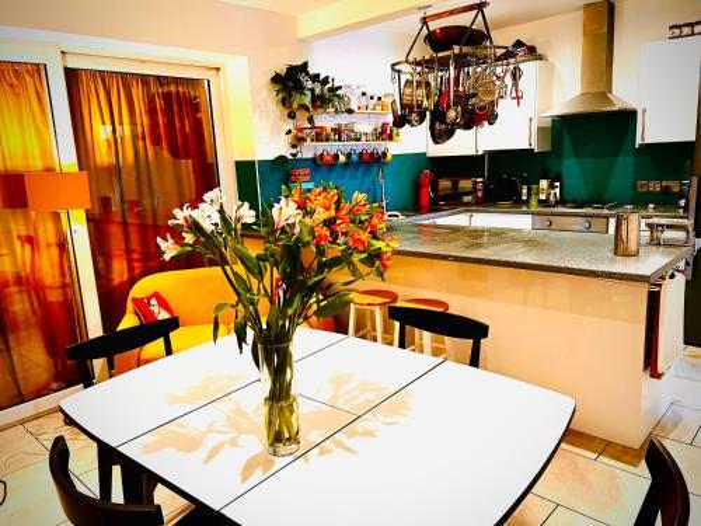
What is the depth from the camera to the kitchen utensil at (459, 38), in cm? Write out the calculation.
Opposite edges: (425, 42), (484, 31)
Physical span parallel to the image plane ≈ 30.7 cm
Span in the image = √((484 - 425)² + (42 - 31)²) = 60 px
Focal length ≈ 500 px
Distance = focal length · physical span / span in the image = 500 · 30.7 / 60 = 255.8 cm
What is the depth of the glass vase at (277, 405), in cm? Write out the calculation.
Opposite edges: (275, 345), (284, 456)
Physical span parallel to the image plane ≈ 29.8 cm
Span in the image = √((284 - 275)² + (456 - 345)²) = 111 px
Distance = focal length · physical span / span in the image = 500 · 29.8 / 111 = 134.2 cm
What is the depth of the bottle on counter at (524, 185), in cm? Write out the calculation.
Opposite edges: (524, 171), (524, 202)
Physical span parallel to the image plane ≈ 32.2 cm
Span in the image = 202 - 171 = 31 px
Distance = focal length · physical span / span in the image = 500 · 32.2 / 31 = 519.4 cm
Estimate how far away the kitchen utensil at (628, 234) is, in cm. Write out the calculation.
Opposite edges: (627, 212), (626, 256)
Physical span parallel to the image plane ≈ 22.8 cm
Span in the image = √((627 - 626)² + (256 - 212)²) = 44 px
Distance = focal length · physical span / span in the image = 500 · 22.8 / 44 = 259.1 cm
